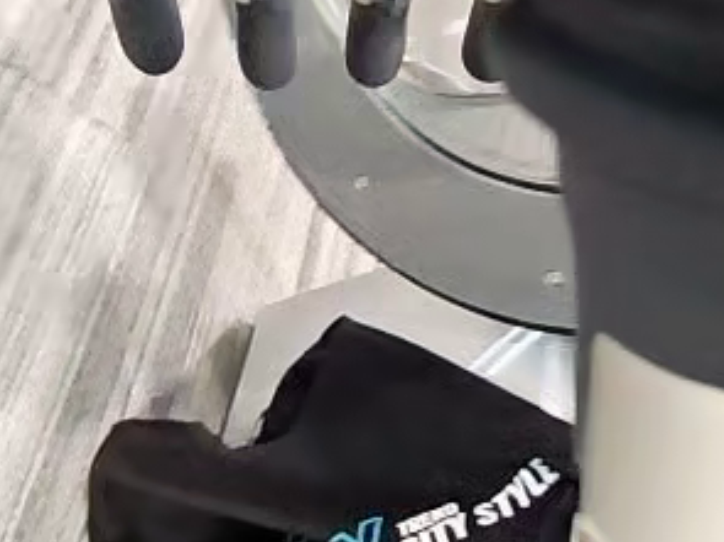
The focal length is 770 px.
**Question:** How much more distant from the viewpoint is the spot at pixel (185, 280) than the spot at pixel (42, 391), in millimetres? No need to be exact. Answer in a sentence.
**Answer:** The camera's distance to the spot at pixel (185, 280) is greater than its distance to the spot at pixel (42, 391) by 122 millimeters.

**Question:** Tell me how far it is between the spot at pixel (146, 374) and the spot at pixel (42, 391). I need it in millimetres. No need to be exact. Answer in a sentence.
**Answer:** The spot at pixel (146, 374) and the spot at pixel (42, 391) sit about 85 millimeters from each other.

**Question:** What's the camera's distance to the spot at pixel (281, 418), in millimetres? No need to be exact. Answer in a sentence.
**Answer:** The range from the camera to the spot at pixel (281, 418) is 570 millimeters.

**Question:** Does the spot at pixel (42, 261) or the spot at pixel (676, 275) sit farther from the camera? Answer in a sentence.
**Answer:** Of the pair the spot at pixel (42, 261) and the spot at pixel (676, 275), the one farther out is the spot at pixel (42, 261).

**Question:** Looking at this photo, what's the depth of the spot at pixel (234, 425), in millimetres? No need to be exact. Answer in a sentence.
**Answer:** As far as I can tell, the spot at pixel (234, 425) is 662 millimeters from the camera.

